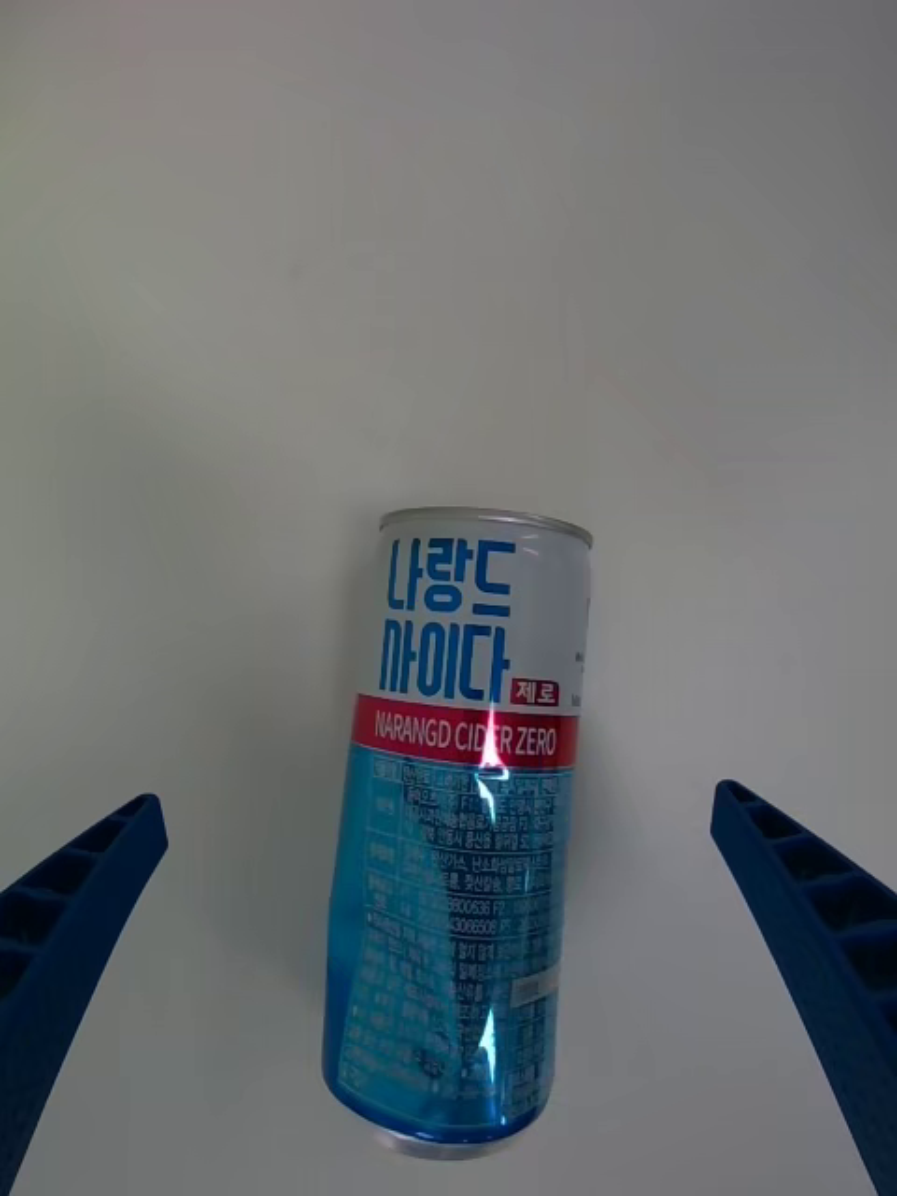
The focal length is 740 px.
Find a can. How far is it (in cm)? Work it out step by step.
Pixel: (464, 832)
Endpoints: (429, 1150), (479, 511)
Size in pixels = sqrt((479 - 429)^2 + (1150 - 511)^2) = 641 px
True size ≈ 12.9 cm
Distance = focal length * true size / size in pixels = 740 * 12.9 / 641 = 14.9 cm
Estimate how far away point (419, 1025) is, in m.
0.148
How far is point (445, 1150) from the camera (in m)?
0.145
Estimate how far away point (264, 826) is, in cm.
19.2
